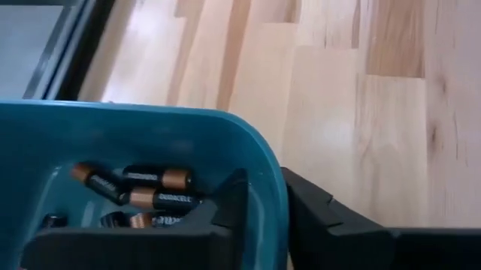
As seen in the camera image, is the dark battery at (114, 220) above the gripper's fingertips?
No.
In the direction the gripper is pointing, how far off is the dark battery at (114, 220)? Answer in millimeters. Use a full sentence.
For the fingertips to be even with the dark battery at (114, 220), the arm must advance 35 mm.
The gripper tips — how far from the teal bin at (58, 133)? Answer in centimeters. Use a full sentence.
Measured at the fingertips, my distance to the teal bin at (58, 133) is 12.3 cm.
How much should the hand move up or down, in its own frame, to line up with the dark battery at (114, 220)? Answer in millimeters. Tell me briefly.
You'd move 52 mm down.
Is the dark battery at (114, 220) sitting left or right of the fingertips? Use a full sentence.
The dark battery at (114, 220) is positioned to the gripper's left.
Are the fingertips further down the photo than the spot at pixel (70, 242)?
No.
